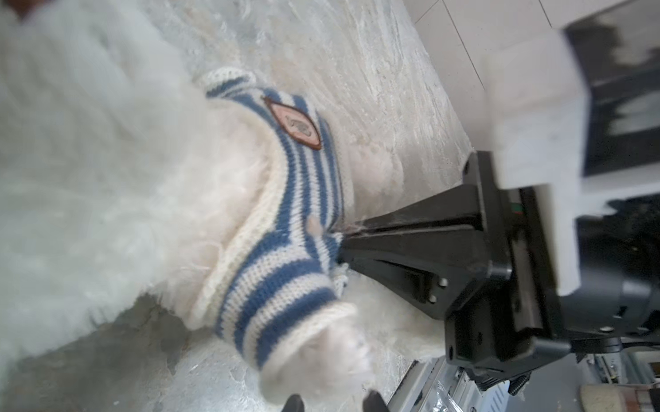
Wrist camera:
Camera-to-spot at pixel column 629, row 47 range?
It's roughly 7.0 cm from the lens.
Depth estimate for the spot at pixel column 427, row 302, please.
It's roughly 16.4 cm from the lens.
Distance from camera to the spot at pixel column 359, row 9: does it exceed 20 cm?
yep
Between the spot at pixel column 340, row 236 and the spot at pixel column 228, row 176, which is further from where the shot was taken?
The spot at pixel column 340, row 236, it's more distant.
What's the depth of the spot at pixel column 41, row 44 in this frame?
Depth: 7.2 cm.
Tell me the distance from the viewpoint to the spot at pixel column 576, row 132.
7.4 cm.
